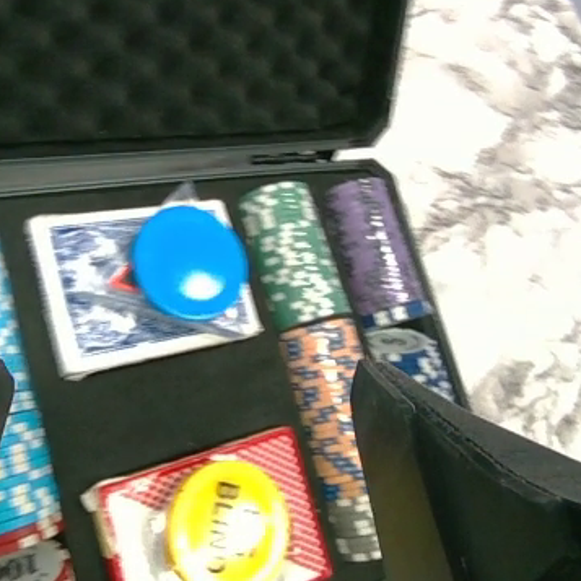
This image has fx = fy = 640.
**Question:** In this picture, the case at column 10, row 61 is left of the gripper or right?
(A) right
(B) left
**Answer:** B

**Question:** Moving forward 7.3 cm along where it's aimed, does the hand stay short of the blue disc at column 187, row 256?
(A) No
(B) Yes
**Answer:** B

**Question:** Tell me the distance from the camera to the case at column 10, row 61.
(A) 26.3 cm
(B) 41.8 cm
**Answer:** A

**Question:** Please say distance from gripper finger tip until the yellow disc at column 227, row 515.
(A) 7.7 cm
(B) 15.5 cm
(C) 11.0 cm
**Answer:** C

